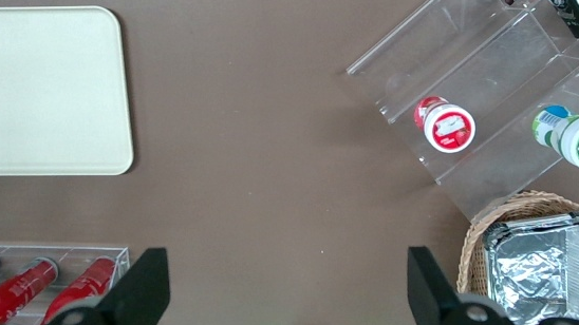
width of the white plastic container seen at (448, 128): 4.8 centimetres
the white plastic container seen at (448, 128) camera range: 43.1 centimetres
